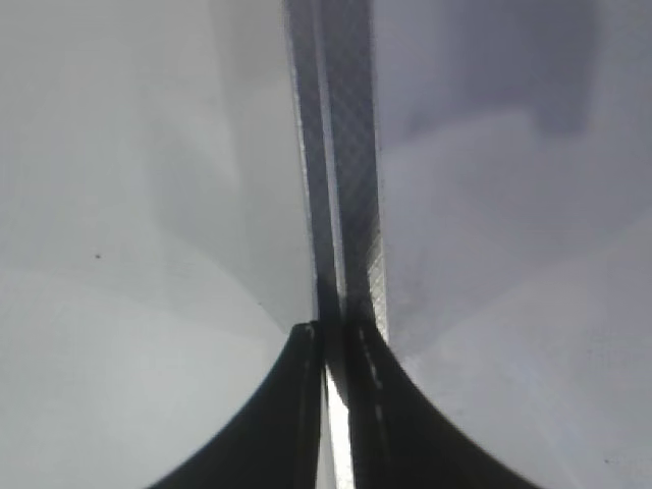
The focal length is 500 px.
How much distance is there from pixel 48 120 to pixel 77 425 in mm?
81

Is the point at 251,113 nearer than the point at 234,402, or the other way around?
the point at 251,113

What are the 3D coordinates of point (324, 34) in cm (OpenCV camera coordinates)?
(0.0, -3.7, 9.7)

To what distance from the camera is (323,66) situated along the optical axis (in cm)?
9.9

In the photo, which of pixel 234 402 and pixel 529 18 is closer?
pixel 529 18

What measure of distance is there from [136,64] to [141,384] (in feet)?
0.265

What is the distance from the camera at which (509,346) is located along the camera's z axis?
0.123 m

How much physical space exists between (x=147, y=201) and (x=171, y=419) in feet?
0.203

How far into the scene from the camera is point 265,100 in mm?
106

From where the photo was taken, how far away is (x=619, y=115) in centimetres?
10.9

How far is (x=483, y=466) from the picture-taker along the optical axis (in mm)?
65

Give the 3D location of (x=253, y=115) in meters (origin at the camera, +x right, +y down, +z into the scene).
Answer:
(-0.016, -0.024, 0.109)

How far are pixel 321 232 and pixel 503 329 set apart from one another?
0.167ft

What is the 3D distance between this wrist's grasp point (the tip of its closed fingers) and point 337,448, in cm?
2.6

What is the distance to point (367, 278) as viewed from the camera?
4.50 inches

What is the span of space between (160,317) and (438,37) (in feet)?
0.302

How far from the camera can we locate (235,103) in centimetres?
10.9

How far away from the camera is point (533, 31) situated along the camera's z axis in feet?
0.338

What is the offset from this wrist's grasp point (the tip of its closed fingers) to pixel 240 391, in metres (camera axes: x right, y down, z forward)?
(-0.026, 0.009, 0.016)

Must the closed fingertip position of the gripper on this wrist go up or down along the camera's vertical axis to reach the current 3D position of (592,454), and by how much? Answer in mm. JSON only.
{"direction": "down", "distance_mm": 26}

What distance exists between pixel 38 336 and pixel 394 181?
9.7cm

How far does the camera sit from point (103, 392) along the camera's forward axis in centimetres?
13.3

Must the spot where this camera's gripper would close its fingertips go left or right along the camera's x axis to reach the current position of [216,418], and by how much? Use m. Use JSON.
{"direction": "left", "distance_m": 0.033}

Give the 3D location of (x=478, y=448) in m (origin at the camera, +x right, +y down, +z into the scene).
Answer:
(0.021, 0.031, 0.071)

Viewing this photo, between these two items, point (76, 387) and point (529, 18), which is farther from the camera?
point (76, 387)
